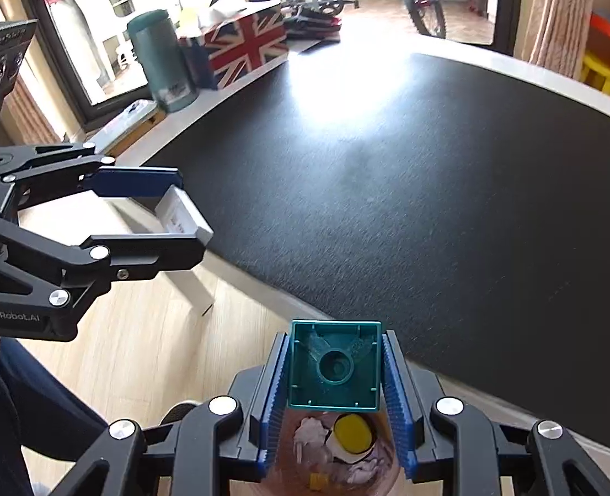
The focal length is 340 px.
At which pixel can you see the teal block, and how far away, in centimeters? column 334, row 365, 11.1 cm
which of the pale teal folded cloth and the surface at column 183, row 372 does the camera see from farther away This photo doesn't show any pale teal folded cloth.
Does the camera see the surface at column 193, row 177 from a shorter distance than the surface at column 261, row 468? No.
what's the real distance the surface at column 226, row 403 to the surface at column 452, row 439 5.5 cm.
